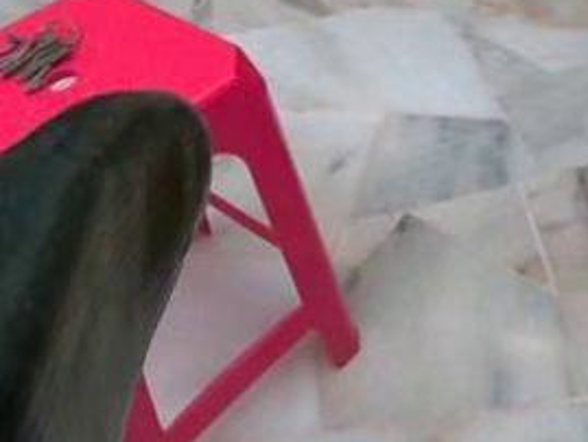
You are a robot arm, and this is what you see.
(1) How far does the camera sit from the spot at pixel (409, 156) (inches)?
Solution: 50.8in
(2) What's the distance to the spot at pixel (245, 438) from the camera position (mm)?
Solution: 1014mm
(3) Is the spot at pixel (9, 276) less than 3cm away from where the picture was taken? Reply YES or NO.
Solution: NO
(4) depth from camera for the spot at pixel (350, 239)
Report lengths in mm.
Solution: 1194mm
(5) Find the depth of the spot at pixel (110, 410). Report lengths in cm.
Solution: 8.1cm
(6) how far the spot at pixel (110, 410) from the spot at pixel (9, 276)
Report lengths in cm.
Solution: 2.2cm
